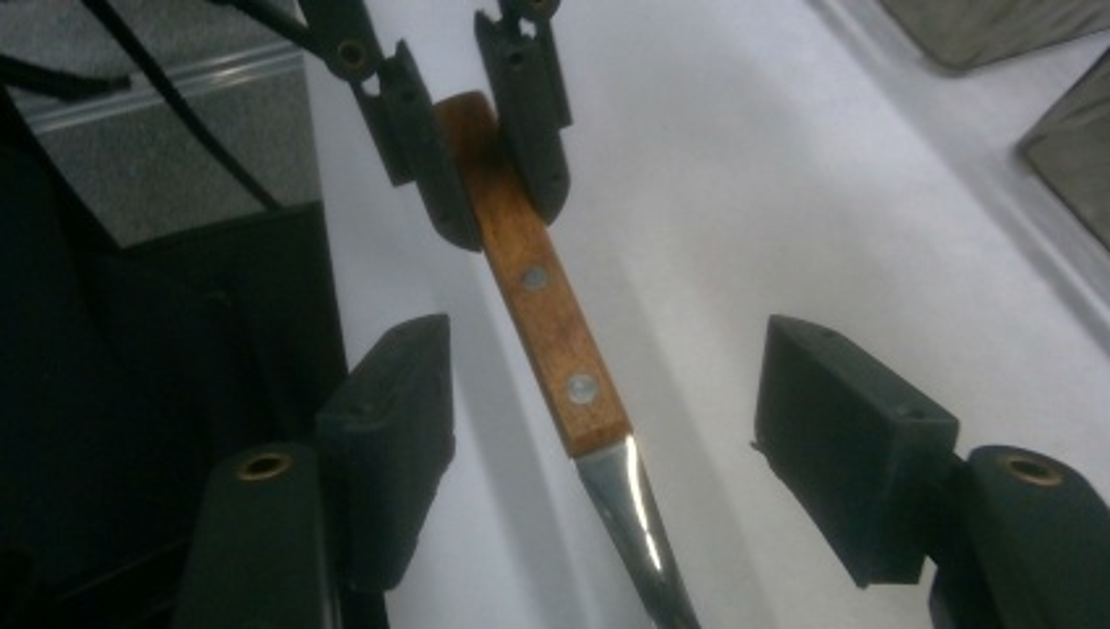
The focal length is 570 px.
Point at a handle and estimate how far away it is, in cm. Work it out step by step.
Position in the image: (569, 365)
Edges: (500, 284), (558, 260)
Span in pixels = sqrt((558 - 500)**2 + (284 - 260)**2) = 63 px
Actual span ~ 1.3 cm
Distance from the camera = focal length * actual span / span in pixels = 570 * 1.3 / 63 = 11.8 cm
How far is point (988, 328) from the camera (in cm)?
17.3
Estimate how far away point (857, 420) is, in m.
0.074
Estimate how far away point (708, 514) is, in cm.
15.1
